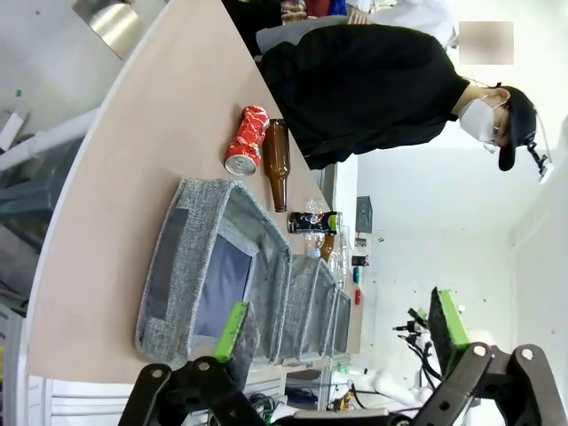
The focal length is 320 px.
> Does the brown bottle at x=277, y=144 measure less than 2 centimeters from side to side?
no
> What's the end-to-end length of the brown bottle at x=277, y=144 in cm?
About 19.3 centimeters.
> Not the pixel distance, the real one: how far is the brown bottle at x=277, y=144 from the crushed red can at x=243, y=153 in cm?
It's about 14.9 centimeters.
